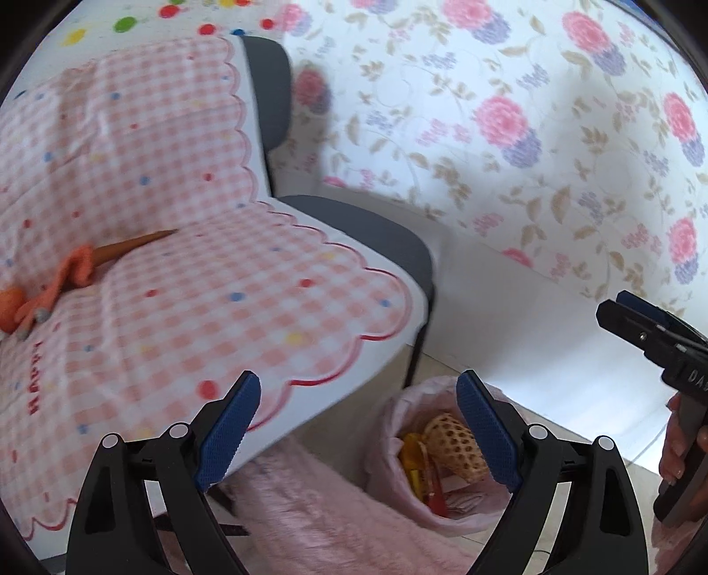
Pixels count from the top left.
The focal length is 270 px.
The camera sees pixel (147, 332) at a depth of 191 mm.
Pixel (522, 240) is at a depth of 495 mm.
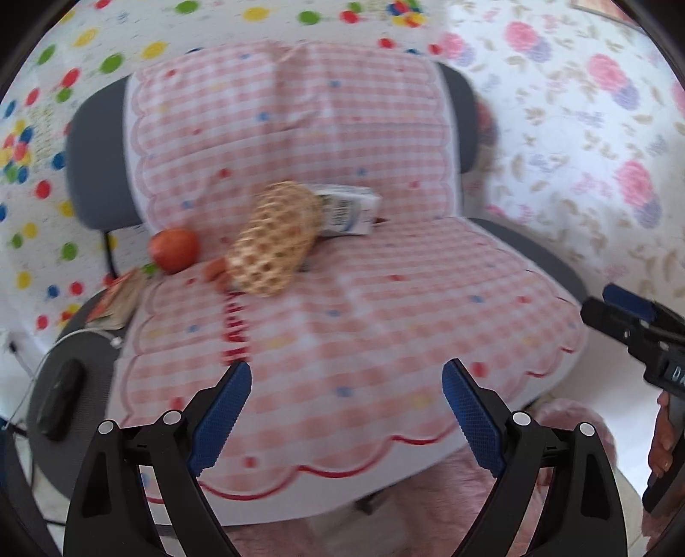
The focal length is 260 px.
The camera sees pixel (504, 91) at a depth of 464 mm.
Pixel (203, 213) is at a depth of 356 mm.
